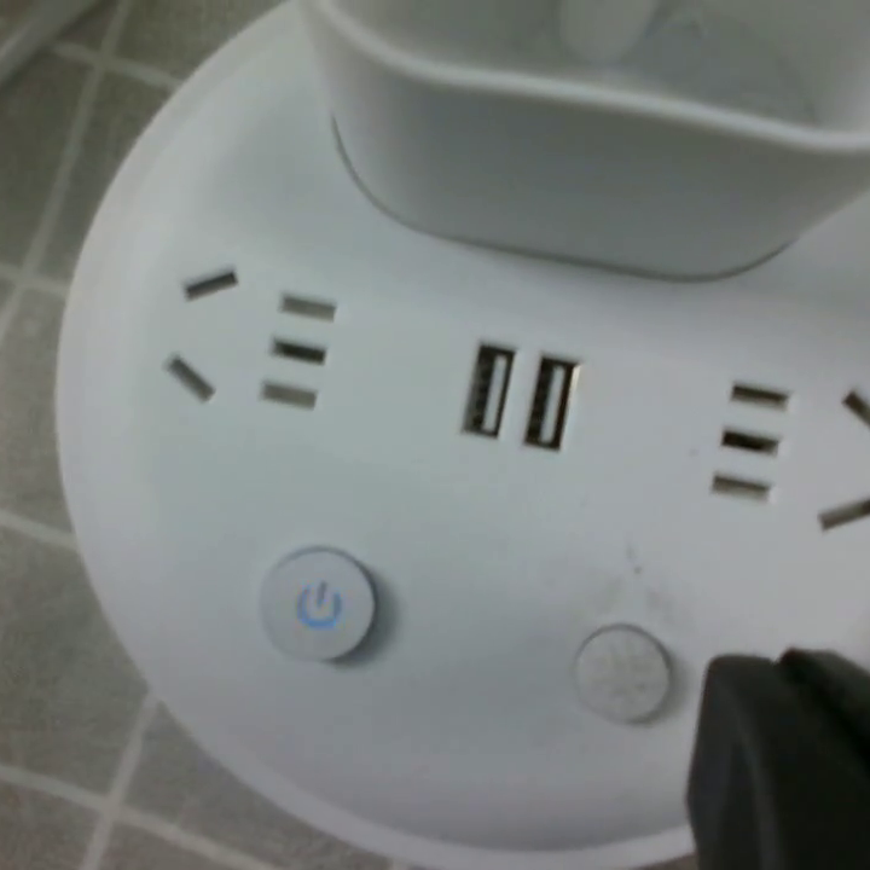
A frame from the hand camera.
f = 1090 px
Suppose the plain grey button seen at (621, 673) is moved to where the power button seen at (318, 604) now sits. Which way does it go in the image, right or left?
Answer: Left
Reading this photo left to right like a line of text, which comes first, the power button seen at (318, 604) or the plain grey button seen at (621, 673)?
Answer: The power button
